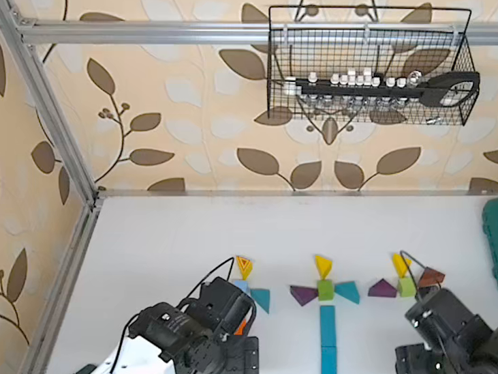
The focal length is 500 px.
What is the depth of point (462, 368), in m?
0.584
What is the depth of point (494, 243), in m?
1.091
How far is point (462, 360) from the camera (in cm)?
60.6
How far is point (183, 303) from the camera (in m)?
0.626
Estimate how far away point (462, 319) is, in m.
0.605
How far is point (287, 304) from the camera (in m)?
1.042
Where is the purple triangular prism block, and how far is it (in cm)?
(303, 295), 103.4 cm
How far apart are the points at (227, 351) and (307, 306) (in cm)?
33.3
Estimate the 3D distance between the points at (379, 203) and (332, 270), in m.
0.229
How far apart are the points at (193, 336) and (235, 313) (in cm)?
9.8
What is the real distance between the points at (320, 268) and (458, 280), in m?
0.292
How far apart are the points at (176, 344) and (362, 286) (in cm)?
58.0
